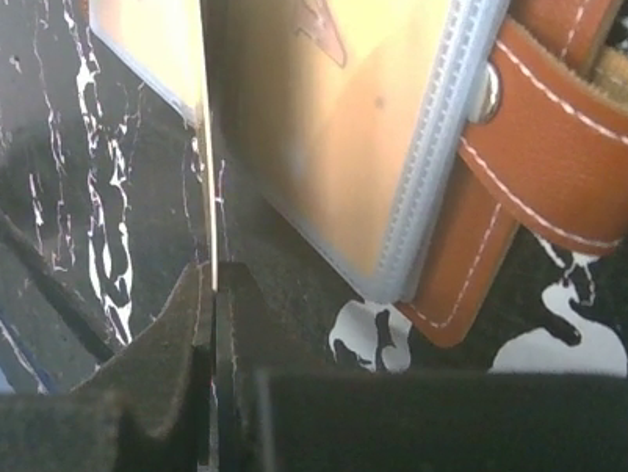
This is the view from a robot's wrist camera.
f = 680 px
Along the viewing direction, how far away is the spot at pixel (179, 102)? 6.3 inches
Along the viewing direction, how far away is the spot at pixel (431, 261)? 4.9 inches
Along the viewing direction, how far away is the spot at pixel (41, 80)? 10.4 inches
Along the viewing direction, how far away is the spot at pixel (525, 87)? 3.6 inches
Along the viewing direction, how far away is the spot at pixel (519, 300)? 4.7 inches
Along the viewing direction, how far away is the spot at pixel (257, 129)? 5.5 inches
